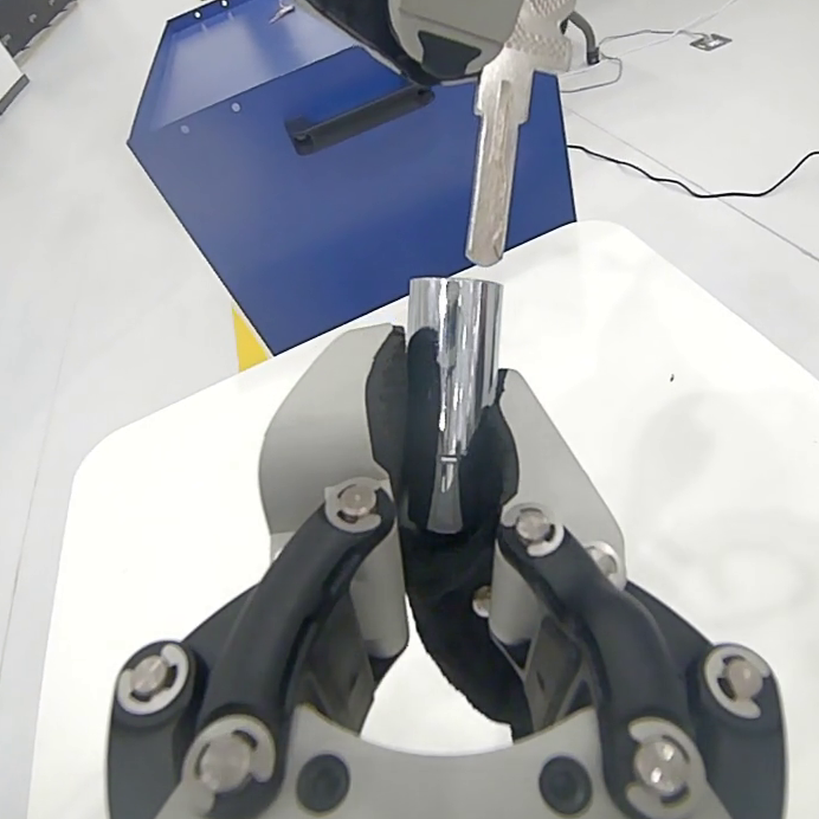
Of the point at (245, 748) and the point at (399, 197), the point at (399, 197) is lower.
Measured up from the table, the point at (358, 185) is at 3.9 inches.
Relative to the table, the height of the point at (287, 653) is 11.0 inches.
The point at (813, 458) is 0.0 inches above the table.
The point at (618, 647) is 10.5 inches above the table.
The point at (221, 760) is 11.1 inches above the table.
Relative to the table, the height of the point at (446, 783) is 10.8 inches.
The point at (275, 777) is 11.0 inches above the table.
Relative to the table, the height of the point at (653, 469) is 0.0 inches.
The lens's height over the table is 13.6 inches.
